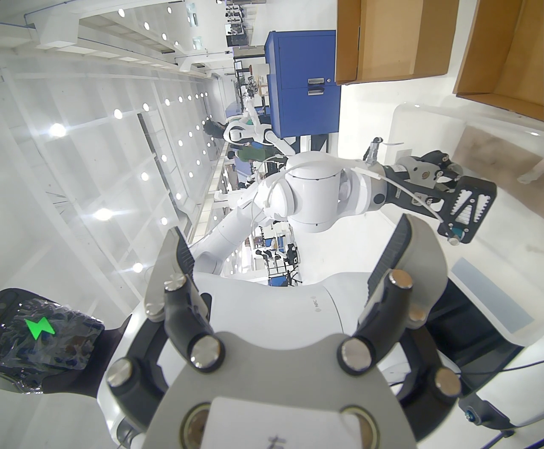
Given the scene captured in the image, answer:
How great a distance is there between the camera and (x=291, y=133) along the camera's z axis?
133.2 centimetres

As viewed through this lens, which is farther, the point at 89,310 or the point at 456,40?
the point at 89,310

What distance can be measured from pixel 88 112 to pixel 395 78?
4769 mm

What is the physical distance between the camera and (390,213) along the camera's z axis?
411mm

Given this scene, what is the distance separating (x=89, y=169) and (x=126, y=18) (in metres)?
2.862

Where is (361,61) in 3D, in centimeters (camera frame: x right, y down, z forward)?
(22.5, -41.1, 53.8)

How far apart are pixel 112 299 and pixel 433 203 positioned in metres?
4.765

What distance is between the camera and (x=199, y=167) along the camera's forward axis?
6.283 m

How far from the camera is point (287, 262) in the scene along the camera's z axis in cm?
393.0

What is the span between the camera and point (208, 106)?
6107 mm

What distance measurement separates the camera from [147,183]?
15.259 ft

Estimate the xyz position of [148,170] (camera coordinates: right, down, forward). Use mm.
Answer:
(-3067, -1021, 4719)

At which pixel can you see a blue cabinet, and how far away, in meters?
(303, 81), 1.224 meters

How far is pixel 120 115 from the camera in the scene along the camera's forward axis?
12.876 ft

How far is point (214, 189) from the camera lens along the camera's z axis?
6.161 m

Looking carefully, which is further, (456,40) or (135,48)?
(135,48)

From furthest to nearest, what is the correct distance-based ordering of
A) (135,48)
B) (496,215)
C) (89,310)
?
(135,48), (89,310), (496,215)

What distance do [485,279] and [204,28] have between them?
7.233m
